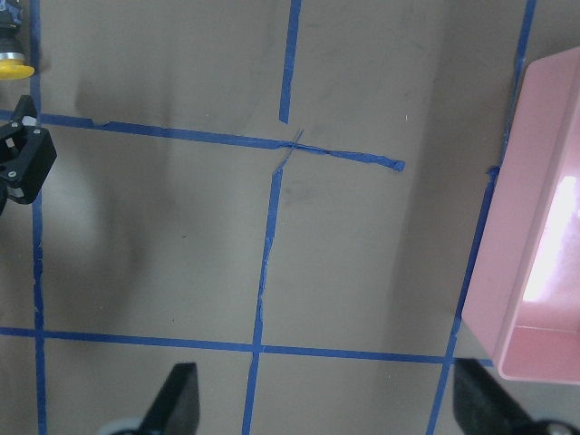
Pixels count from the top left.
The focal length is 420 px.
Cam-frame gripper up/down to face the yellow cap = Up
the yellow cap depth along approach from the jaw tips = 226 mm
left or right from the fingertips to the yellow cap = Left
